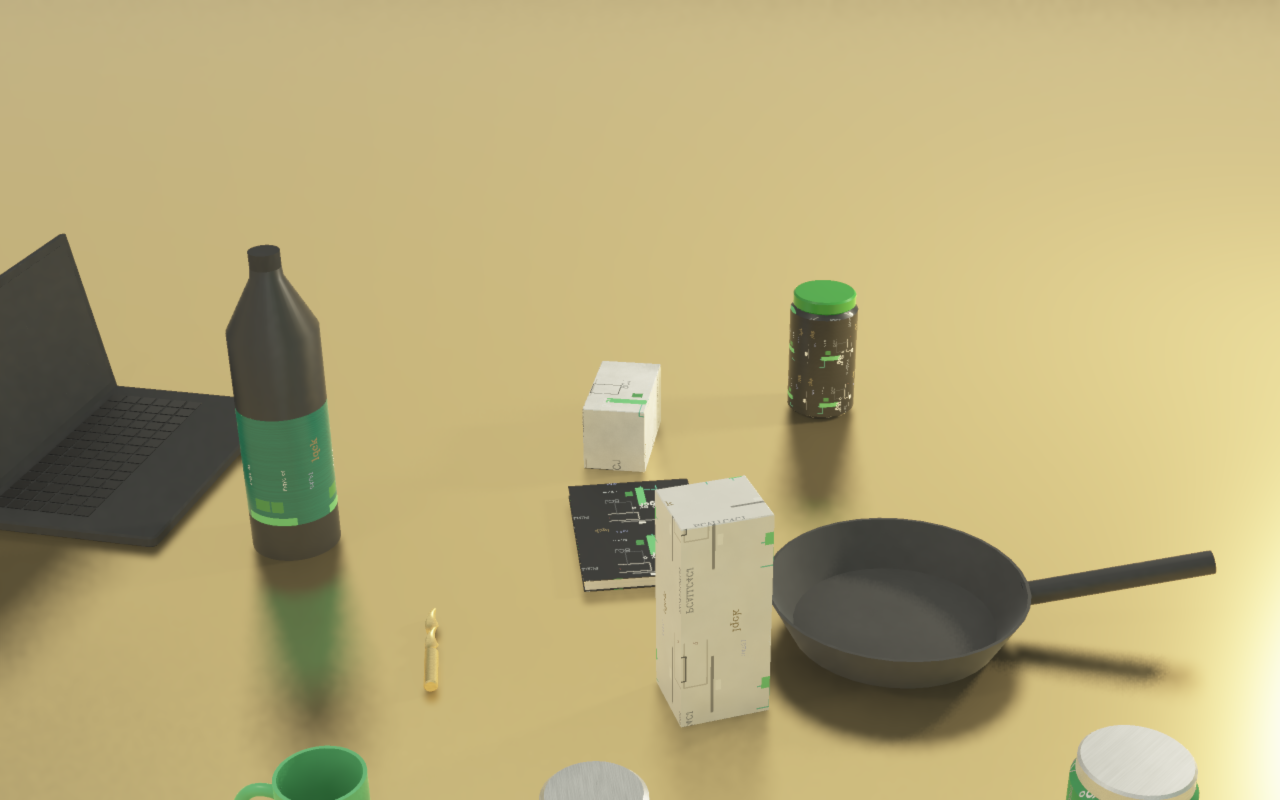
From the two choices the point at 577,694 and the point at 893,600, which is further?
the point at 893,600

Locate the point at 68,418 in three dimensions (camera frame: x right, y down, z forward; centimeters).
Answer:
(-64.4, 2.1, 190.6)

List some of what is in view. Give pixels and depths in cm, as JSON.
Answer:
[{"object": "laptop", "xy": [90, 424], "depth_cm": 191.2}, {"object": "pan", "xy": [924, 597], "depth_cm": 159.4}]

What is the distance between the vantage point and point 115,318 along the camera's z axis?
7.246 ft

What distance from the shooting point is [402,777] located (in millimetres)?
1373

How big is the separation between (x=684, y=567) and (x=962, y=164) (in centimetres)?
154.4

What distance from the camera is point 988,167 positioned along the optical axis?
2714 millimetres

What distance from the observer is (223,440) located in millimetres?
1875

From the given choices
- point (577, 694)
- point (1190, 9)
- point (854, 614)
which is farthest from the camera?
point (1190, 9)

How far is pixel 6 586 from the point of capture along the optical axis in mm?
1634

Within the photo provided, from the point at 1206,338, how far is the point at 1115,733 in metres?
1.061

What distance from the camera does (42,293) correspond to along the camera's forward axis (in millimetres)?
1876

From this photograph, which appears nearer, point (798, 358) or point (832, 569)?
point (832, 569)

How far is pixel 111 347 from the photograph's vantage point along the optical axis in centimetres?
212.8

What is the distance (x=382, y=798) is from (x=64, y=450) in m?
0.711

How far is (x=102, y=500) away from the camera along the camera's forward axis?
5.760 ft

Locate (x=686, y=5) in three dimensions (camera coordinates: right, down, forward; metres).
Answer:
(0.102, -0.865, 3.707)

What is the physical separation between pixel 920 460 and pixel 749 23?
6.304ft
